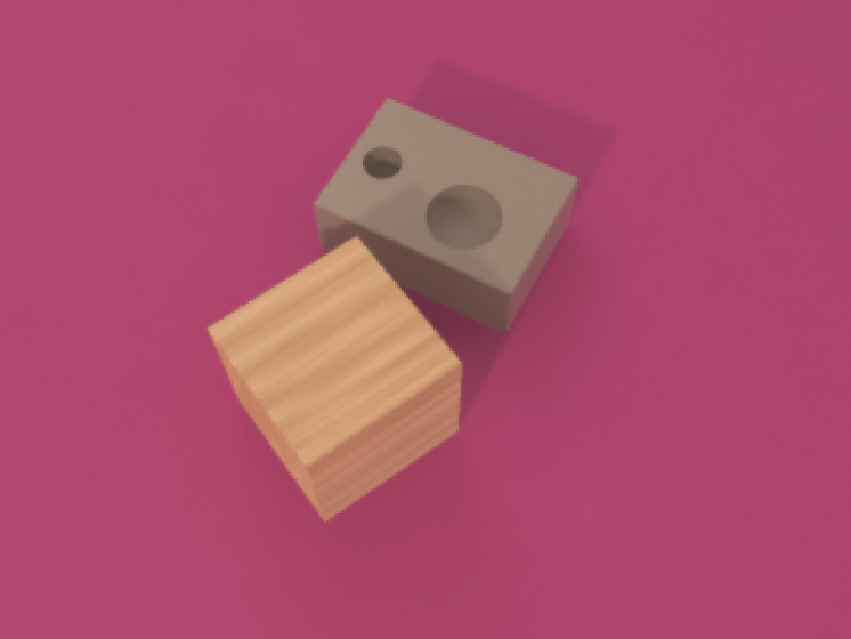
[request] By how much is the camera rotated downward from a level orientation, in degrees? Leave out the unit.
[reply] 62
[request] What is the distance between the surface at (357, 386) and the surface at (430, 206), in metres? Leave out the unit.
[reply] 0.089
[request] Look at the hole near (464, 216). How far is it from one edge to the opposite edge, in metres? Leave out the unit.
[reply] 0.026
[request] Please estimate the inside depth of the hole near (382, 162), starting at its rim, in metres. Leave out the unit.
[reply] 0.010
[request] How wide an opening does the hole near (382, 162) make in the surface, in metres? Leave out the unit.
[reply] 0.014
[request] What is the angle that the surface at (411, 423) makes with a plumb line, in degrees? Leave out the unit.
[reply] 0
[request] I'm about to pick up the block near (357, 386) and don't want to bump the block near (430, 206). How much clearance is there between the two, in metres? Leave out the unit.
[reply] 0.017
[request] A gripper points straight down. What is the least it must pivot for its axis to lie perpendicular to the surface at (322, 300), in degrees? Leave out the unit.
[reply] 0
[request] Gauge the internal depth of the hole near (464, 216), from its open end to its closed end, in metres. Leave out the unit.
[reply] 0.009
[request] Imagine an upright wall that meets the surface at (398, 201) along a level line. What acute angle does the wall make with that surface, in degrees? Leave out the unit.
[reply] 90
